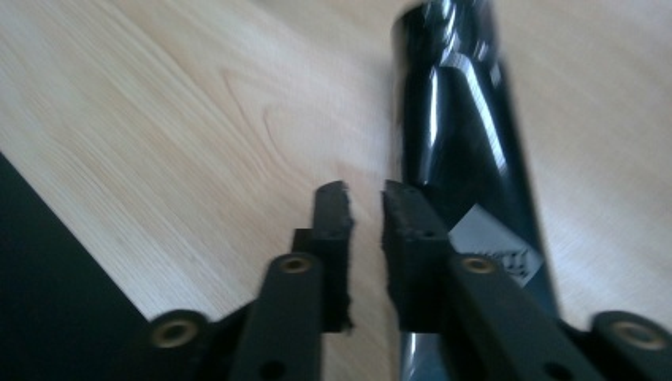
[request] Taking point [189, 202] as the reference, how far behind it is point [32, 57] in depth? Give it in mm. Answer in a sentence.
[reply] Seen from the camera, point [32, 57] lies further off than point [189, 202] by about 24 mm.
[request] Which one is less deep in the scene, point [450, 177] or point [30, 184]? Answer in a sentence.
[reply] In the comparison between point [450, 177] and point [30, 184], the closer to the camera is point [450, 177].
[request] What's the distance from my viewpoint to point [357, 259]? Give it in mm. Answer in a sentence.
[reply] The distance between the camera and point [357, 259] comes out to 138 mm.
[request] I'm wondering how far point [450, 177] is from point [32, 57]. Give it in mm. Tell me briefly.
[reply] distance from point [32, 57] to point [450, 177] is roughly 213 mm
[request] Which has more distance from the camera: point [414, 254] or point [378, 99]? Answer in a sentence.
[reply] Of point [378, 99] and point [414, 254], the camera is farther from point [378, 99].
